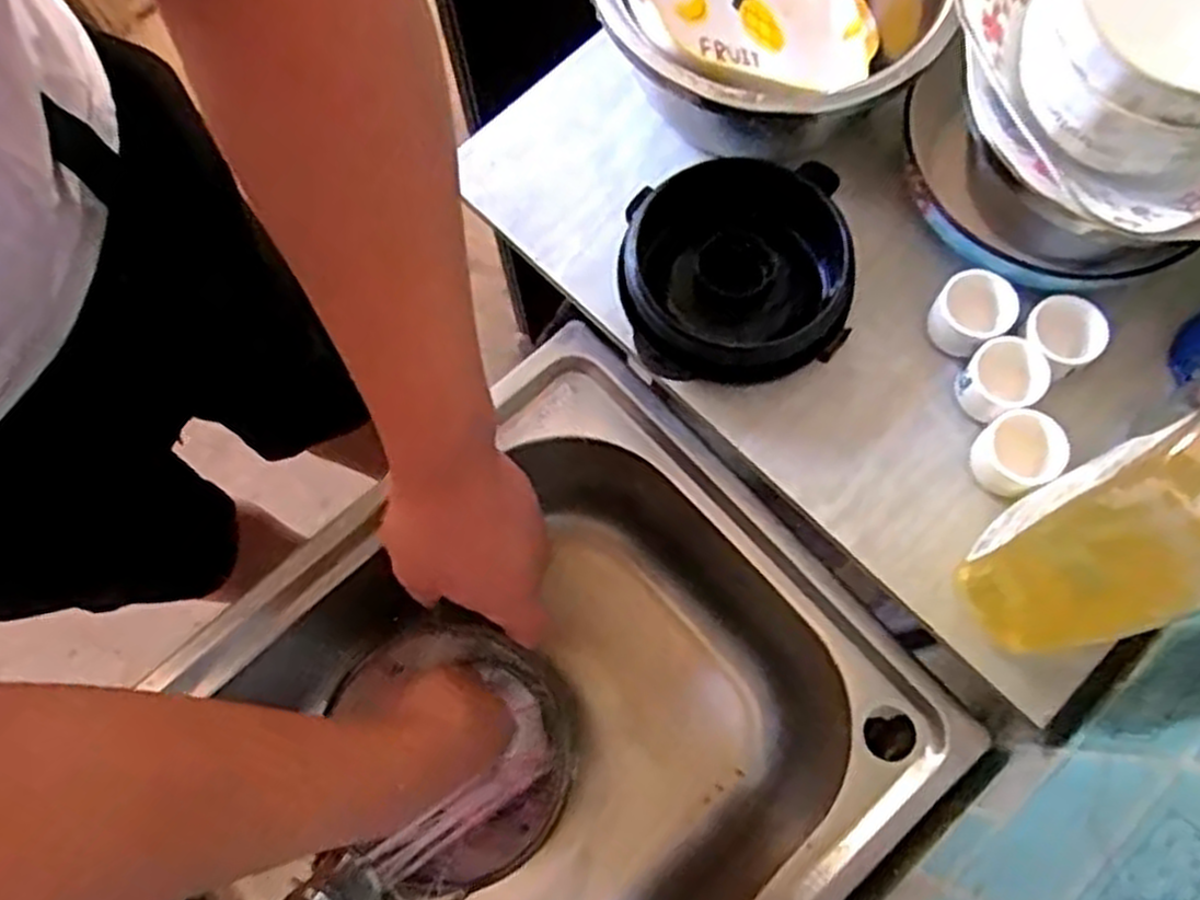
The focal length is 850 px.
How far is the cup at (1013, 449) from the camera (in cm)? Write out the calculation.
Edges: (971, 476), (1062, 429)
Physical size ≈ 5.8 cm
Apparent size = √((1062 - 971)² + (476 - 429)²) = 102 px
Distance = focal length × physical size / apparent size = 850 × 5.8 / 102 = 48.3 cm
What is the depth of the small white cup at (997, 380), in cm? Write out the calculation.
Edges: (955, 397), (1048, 362)
Physical size ≈ 5.8 cm
Apparent size = √((1048 - 955)² + (397 - 362)²) = 99 px
Distance = focal length × physical size / apparent size = 850 × 5.8 / 99 = 49.8 cm
